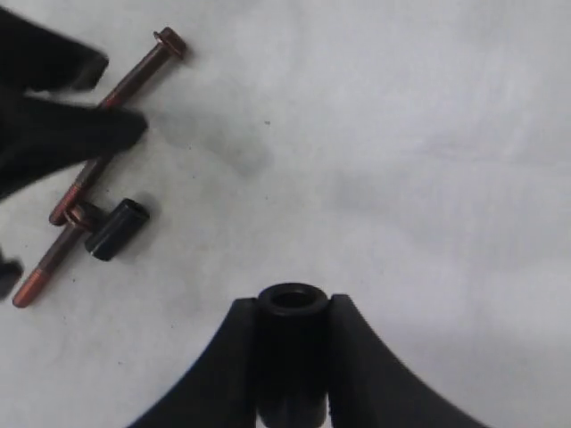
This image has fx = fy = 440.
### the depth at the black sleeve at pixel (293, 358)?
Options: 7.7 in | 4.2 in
4.2 in

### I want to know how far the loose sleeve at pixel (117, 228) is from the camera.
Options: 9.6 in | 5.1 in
9.6 in

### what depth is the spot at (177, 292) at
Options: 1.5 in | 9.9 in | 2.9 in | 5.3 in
9.9 in

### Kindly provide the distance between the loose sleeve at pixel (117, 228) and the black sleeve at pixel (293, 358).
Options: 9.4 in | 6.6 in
6.6 in

